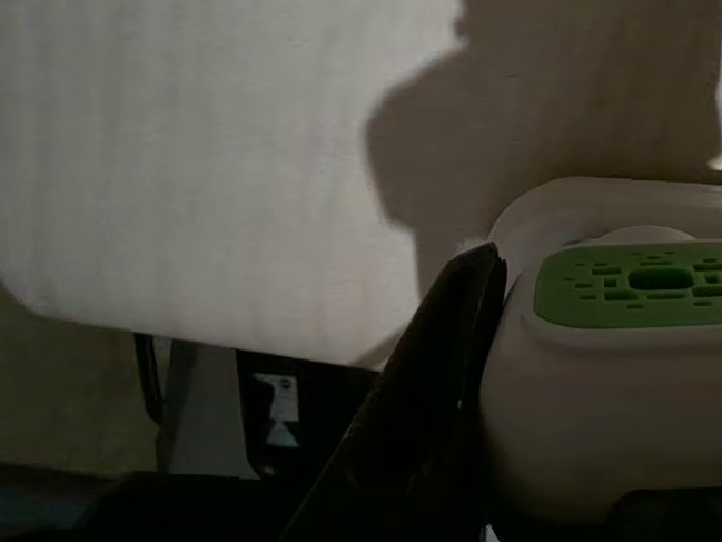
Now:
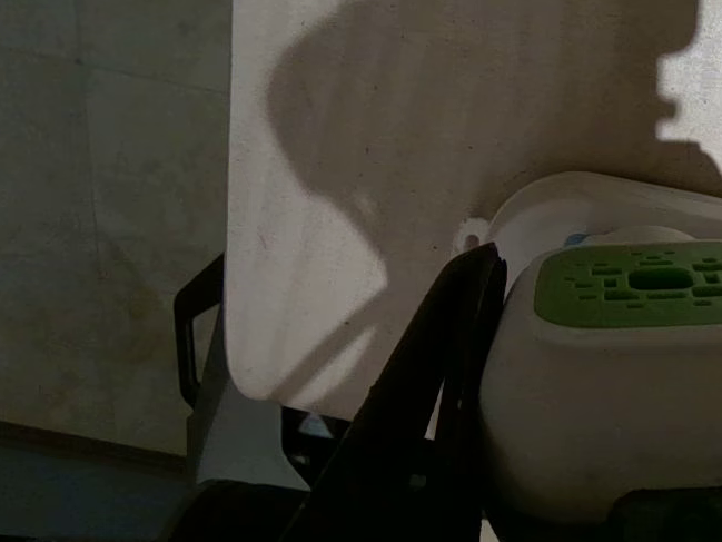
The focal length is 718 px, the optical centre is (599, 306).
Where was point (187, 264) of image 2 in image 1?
hidden
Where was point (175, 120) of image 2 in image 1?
hidden
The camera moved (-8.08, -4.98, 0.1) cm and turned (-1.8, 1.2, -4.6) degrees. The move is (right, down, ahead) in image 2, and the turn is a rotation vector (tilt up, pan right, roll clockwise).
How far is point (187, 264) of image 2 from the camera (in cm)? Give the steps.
Match in image 1: hidden, so can't triangulate
Estimated depth ~ 113.0 cm
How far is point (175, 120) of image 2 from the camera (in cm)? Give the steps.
Match in image 1: hidden, so can't triangulate
Estimated depth ~ 103.5 cm
